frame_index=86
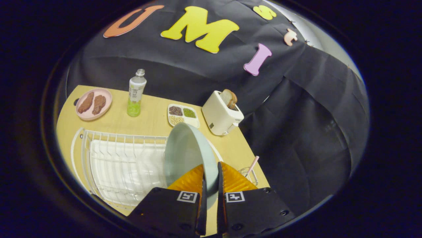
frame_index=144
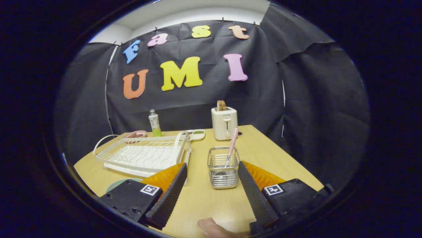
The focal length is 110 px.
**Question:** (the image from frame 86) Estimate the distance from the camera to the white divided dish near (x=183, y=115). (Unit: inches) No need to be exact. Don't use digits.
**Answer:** twenty-one inches

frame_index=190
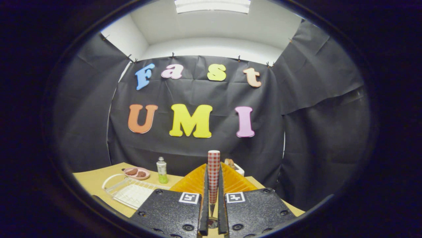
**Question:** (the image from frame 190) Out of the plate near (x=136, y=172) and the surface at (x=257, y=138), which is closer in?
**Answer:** the plate near (x=136, y=172)

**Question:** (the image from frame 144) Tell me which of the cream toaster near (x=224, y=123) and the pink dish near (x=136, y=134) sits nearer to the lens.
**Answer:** the cream toaster

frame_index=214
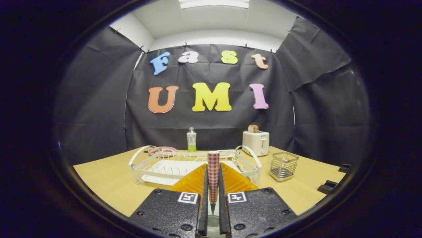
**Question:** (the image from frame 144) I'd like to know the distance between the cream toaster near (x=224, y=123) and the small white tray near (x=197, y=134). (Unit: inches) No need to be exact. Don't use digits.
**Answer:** eight inches

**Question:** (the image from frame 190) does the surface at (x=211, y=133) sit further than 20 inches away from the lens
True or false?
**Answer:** true

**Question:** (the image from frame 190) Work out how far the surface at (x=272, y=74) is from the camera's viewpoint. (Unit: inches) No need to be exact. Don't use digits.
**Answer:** thirty-eight inches

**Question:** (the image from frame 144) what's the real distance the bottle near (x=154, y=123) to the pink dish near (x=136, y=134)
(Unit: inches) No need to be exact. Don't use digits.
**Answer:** eleven inches

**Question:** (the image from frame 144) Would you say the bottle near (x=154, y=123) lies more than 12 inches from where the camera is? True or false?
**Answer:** true

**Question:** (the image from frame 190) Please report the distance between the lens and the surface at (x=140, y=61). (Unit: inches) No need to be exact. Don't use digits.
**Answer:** thirty-four inches

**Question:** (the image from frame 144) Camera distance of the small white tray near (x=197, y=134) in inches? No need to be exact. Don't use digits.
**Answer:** twenty-five inches

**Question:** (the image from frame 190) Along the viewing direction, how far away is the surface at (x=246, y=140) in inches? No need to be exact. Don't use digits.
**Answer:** thirty-three inches

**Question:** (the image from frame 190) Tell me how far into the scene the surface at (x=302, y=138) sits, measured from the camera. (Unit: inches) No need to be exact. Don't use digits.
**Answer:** twenty-four inches

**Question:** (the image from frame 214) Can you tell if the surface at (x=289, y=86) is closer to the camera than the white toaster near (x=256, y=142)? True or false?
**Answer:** false

